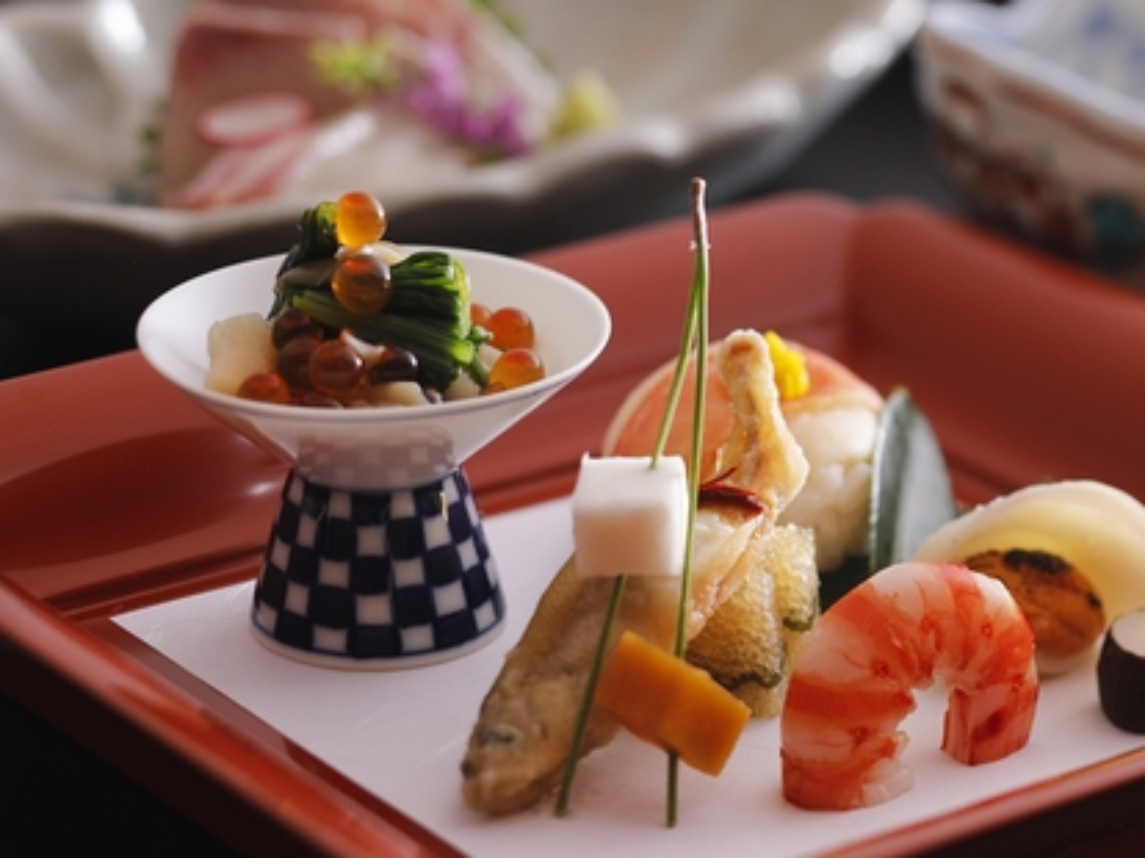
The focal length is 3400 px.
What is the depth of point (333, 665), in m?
0.531
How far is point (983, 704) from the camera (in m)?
0.515
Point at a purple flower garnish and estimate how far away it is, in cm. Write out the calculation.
Location: (457, 106)
Edges: (419, 67), (526, 153)
Apparent span = √((526 − 419)² + (153 − 67)²) = 137 px
Actual span ≈ 3.0 cm
Depth = focal length × actual span / apparent span = 3400 × 3.0 / 137 = 74.5 cm
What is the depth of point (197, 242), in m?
0.632
